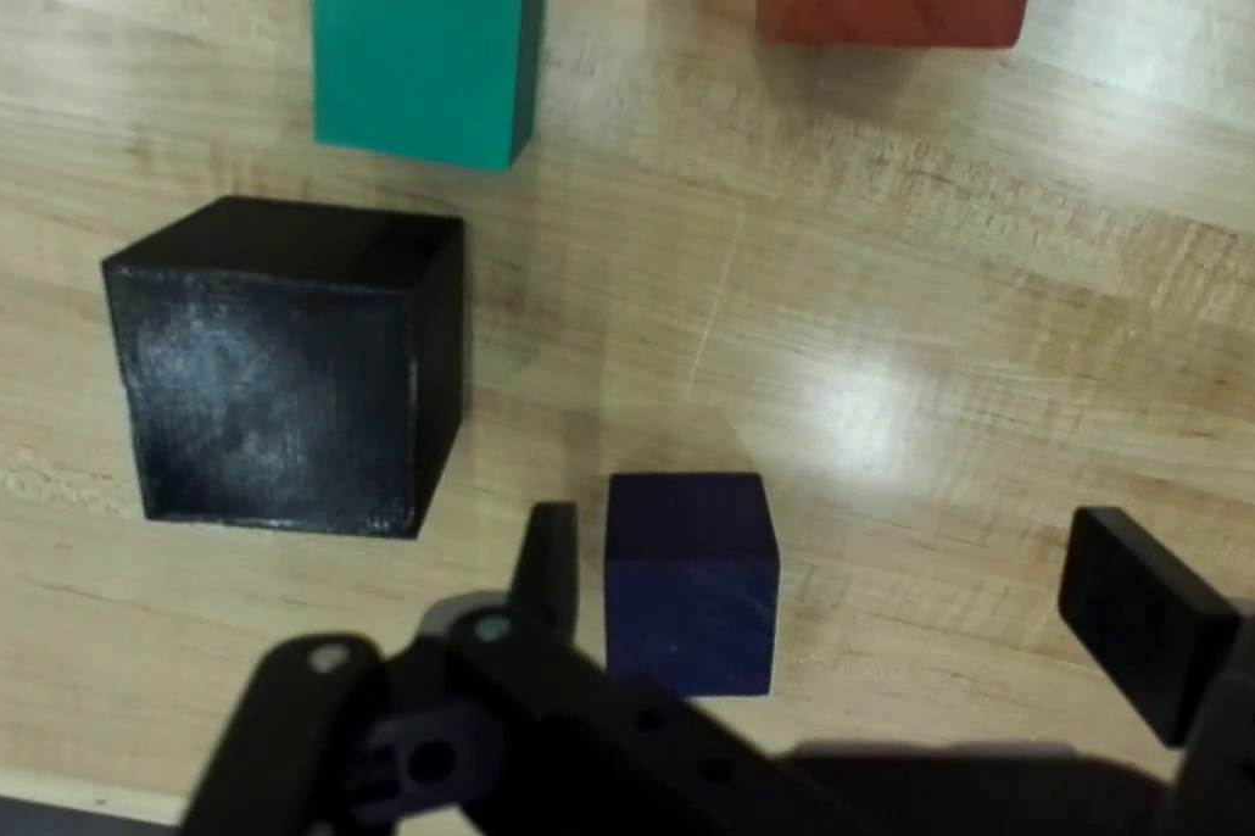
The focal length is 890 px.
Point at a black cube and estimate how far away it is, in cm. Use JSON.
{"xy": [286, 302], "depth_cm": 19.3}
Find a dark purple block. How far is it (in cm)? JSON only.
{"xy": [692, 564], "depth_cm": 24.5}
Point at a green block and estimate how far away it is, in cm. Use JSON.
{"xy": [422, 62], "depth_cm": 19.2}
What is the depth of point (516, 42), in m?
0.191
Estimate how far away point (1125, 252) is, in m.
0.258
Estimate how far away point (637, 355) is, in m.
0.272
